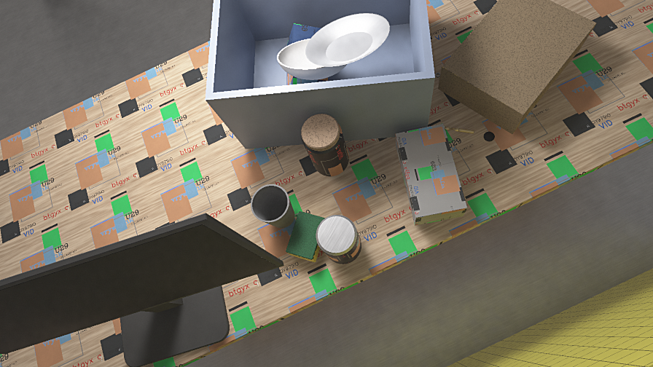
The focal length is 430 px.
Question: For this image, determine the depth of the sponge at (305, 237). (in millimetres) No need to be exact. Leave out the unit.
Answer: 850

Question: Give me the depth of the jar at (325, 144). (in millimetres) No need to be exact. Leave out the unit.
Answer: 788

Question: camera to pixel (216, 296) distance pls
(in millimetres) No need to be exact. Leave out the unit.
Answer: 869

Question: Estimate the camera's range to pixel (520, 93). (in millimetres) No need to be exact. Leave out the unit.
Answer: 829

Question: distance from camera to pixel (489, 17), in millimetres? No need to be exact. Leave out the unit.
Answer: 893

